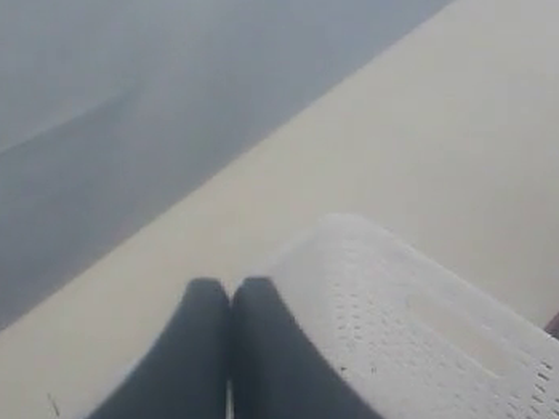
which is deeper the point at column 386, row 296 or the point at column 5, row 15
Answer: the point at column 5, row 15
Length of the straight line joining the point at column 132, row 279 and the point at column 522, row 346?
Answer: roughly 25.0cm
Of the two, the point at column 346, row 29 and the point at column 132, row 279, which one is farther back?
Answer: the point at column 346, row 29
Distance of the point at column 8, row 245 from the lens?
Answer: roughly 72.8cm
Measure how far the point at column 346, row 29 and the point at column 10, row 199 are from each other.
Answer: roughly 43.0cm
how far away is the point at column 8, row 245 from the point at column 5, row 15
Answer: roughly 22.2cm
Is the point at column 522, row 346 nearer than 10cm to the camera or not? Write 1 for yes and 0 for no.
Answer: 0
